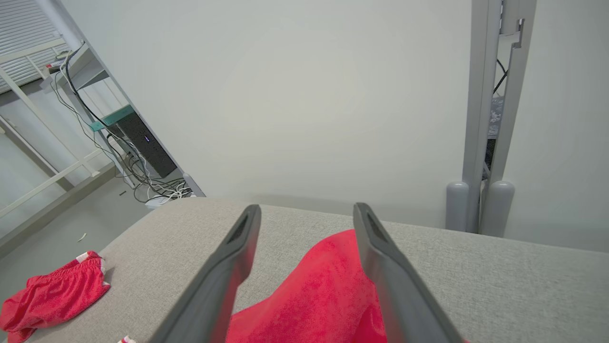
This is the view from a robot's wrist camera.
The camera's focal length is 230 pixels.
How far away does the point at column 213, row 283 sit from the point where this was shot (centimetres)? No need to be exact. Use a full sentence.
Answer:
The distance from the camera to the point at column 213, row 283 is 7 cm.
What's the 3D distance the point at column 416, row 287 to the point at column 268, row 239 (centimetres)? No need to be exact. Use a full sentence.
Answer:
distance from the point at column 416, row 287 to the point at column 268, row 239 is roughly 28 cm
Is it the case that the point at column 416, row 287 lies farther from the camera than the point at column 169, row 249?
Answer:
No.
Tell me how far into the scene the point at column 393, row 308 sits, measured from the camera. Measure in centimetres. No need to be exact. Use a full sentence.
Answer:
The range from the camera to the point at column 393, row 308 is 7 cm.
Which is the more distant of the point at column 268, row 239 and the point at column 193, row 300? Use a full sentence.
Answer:
When the point at column 268, row 239 and the point at column 193, row 300 are compared by camera distance, the farther is the point at column 268, row 239.
Give the 3D distance separating the point at column 213, row 283 and the point at column 393, row 308. Measure in centimetres. No need to be exact. Use a full sentence.
Answer:
Measured in 3D, the distance from the point at column 213, row 283 to the point at column 393, row 308 is 5 cm.
Estimate how far from the lens the point at column 376, row 271 is. Measure in centimetres. No need to be exact. Use a full sentence.
Answer:
The camera is separated from the point at column 376, row 271 by 8 cm.
